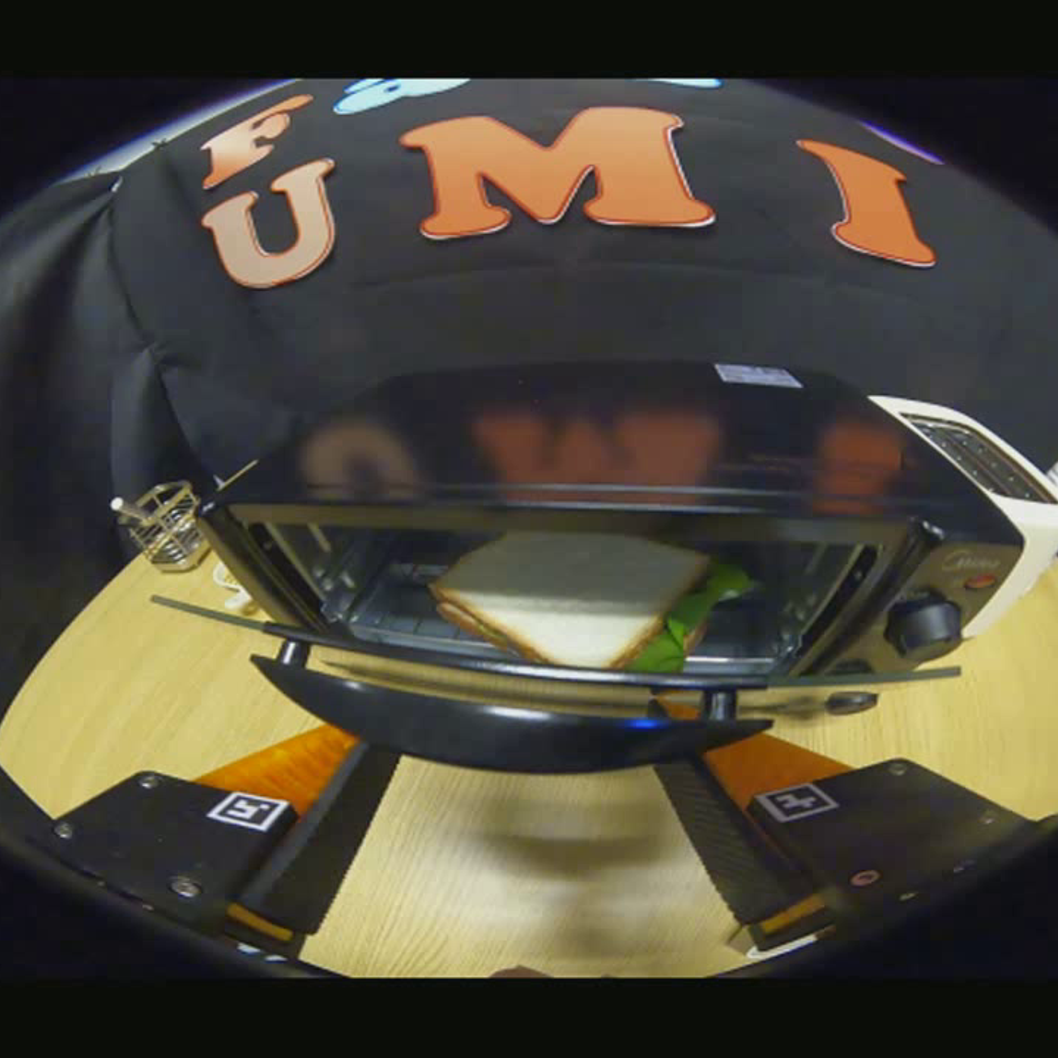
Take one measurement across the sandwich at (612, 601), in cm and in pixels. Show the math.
Real size ≈ 15.8 cm
Edge pixels: (429, 588), (712, 609)
Size in pixels = sqrt((712 - 429)^2 + (609 - 588)^2) = 284 px
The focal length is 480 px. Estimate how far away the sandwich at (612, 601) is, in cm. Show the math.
Depth = focal length * real size / size in pixels = 480 * 15.8 / 284 = 26.7 cm
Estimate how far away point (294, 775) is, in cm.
9.6
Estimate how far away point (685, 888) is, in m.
0.18
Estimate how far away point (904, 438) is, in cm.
19.2
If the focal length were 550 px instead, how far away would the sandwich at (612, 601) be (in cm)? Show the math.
Depth = focal length * real size / size in pixels = 550 * 15.8 / 284 = 30.6 cm
